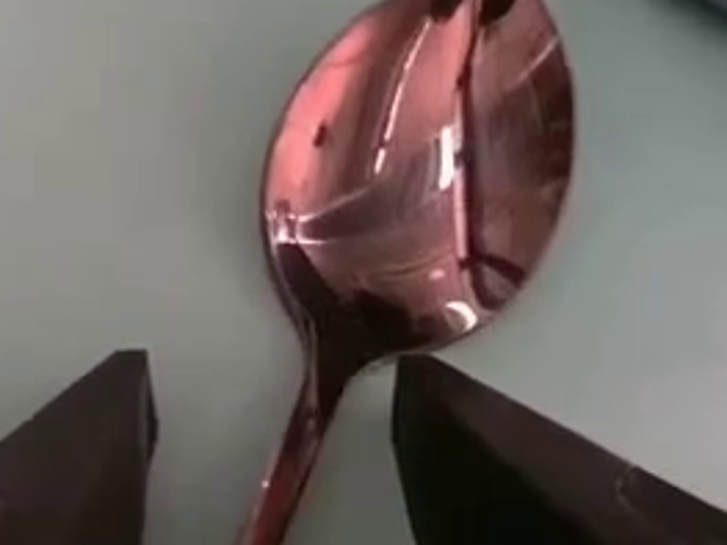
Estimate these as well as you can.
Q: What's the straight distance from the dark metal spoon seen at [416, 159] over to the surface at [510, 305] in millimeters? Leave out the unit.
A: 22
Q: Where along the depth axis is the dark metal spoon seen at [416, 159], counting from the camera in millimeters? Leave out the unit.
A: 114
Q: What is the direct line distance between the surface at [250, 283] and the surface at [504, 527] in millimeters? Leave out the unit.
A: 44
Q: What's the range from the camera to the surface at [377, 405] in millimeters? Leave out the unit.
A: 110
Q: Work out how far the surface at [504, 527] is from the camera's viewpoint. Use millimeters. Leave out the unit.
A: 84
Q: Taking depth into account, what's the distance between the surface at [432, 153] and the surface at [261, 496] in millimeters? Leave out the unit.
A: 47
Q: Looking at this photo, what's the depth of the surface at [261, 496] in millimeters? Leave out the unit.
A: 99
